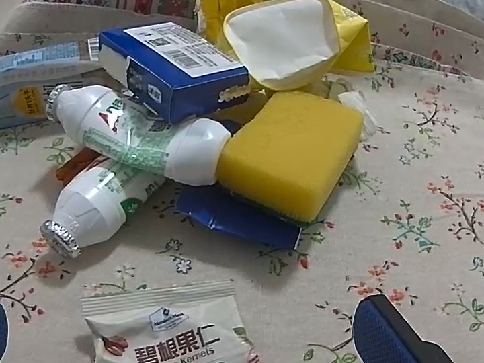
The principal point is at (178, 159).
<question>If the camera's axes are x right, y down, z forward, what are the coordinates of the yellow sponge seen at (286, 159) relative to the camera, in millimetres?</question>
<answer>[54, -12, 211]</answer>
